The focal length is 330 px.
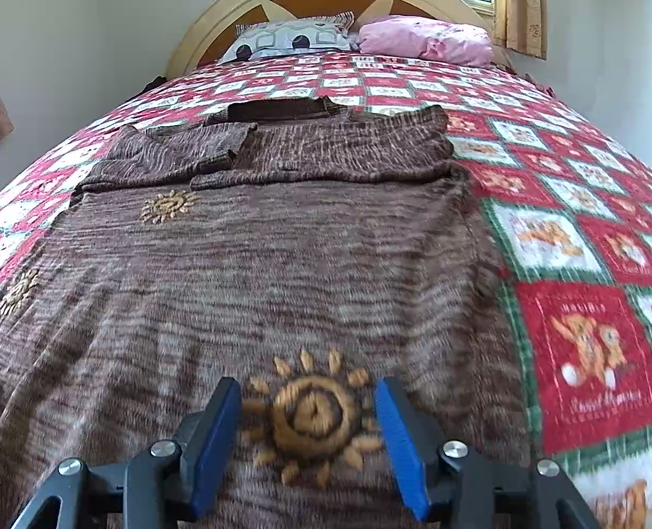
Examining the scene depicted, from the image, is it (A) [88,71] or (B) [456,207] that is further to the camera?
(A) [88,71]

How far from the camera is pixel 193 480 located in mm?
56

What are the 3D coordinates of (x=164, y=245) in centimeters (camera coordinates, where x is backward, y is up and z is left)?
(-21.9, 1.6, 11.6)

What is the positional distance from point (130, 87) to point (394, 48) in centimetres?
165.1

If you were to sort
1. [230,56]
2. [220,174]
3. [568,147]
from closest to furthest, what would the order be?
[220,174] < [568,147] < [230,56]

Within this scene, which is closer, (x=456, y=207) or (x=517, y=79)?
(x=456, y=207)

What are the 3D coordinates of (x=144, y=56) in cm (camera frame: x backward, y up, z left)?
(-153.0, 134.5, 108.9)

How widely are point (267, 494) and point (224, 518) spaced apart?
0.064 ft

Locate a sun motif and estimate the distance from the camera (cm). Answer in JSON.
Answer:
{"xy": [312, 417], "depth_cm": 11.5}

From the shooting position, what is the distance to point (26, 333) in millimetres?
158

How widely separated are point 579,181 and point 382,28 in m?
1.220

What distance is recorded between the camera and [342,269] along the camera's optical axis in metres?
0.174

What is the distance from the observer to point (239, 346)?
142 millimetres

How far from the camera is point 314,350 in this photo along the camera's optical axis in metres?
0.137

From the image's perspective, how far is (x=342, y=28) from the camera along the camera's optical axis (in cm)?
126.0

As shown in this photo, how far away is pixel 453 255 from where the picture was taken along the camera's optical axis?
0.166 m

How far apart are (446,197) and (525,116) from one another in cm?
50.8

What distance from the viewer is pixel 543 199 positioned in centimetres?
24.8
